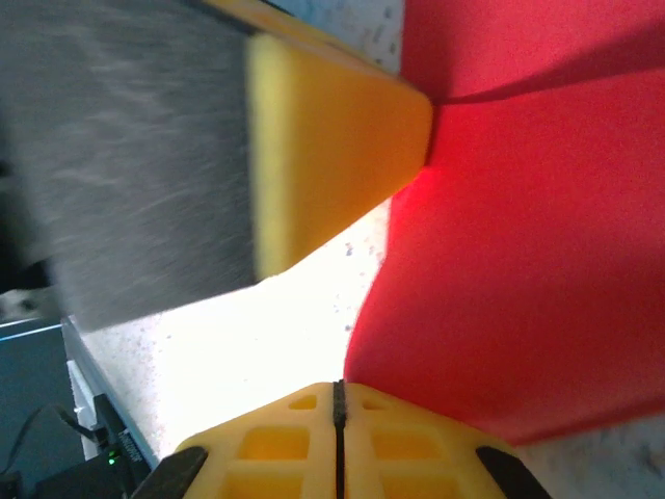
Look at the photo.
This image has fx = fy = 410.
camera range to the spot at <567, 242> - 2.5 inches
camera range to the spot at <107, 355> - 14.3 inches
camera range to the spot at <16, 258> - 2.8 inches
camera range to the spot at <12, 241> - 2.7 inches
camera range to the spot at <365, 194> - 2.7 inches
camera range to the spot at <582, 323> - 2.5 inches
